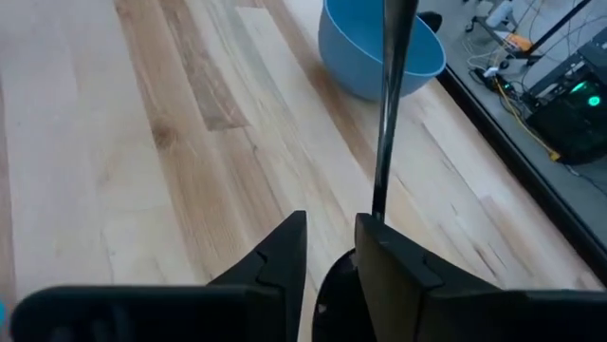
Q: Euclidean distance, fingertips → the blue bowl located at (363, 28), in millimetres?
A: Approximately 363 millimetres.
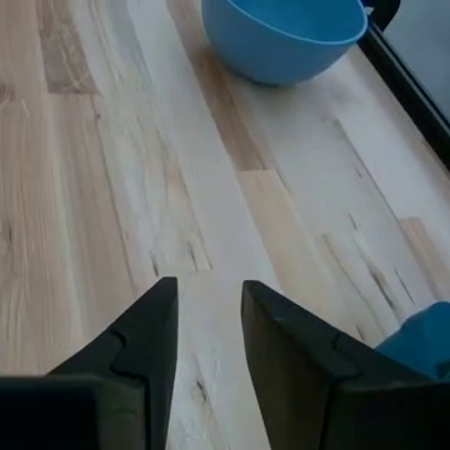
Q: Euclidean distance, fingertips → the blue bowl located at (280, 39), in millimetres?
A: Approximately 271 millimetres.
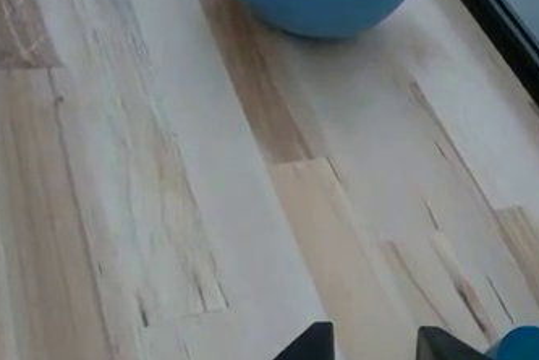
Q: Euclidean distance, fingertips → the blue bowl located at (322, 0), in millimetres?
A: Approximately 261 millimetres.
